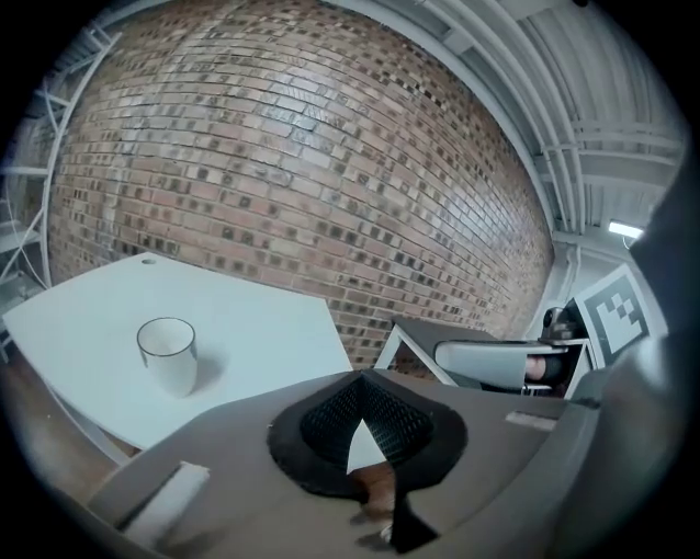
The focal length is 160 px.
Using depth, how far is point (409, 147) from point (460, 321)? (Unit: mm) Just the number. 1186
what's the real distance point (269, 401) to point (417, 343)
(Unit: mm) Just the number. 707
Estimate depth: point (358, 203). (Unit: mm) Just the number. 637
I wonder if point (337, 164) is further away from the camera than point (401, 198). Write 1 for yes and 0 for no. 0
At what distance from the camera does point (460, 321) appear? (Unit: mm) Just the number. 1091
distance camera point (269, 401)
(Unit: mm) Just the number. 69
the depth at point (409, 147)? (Unit: mm) Just the number. 614
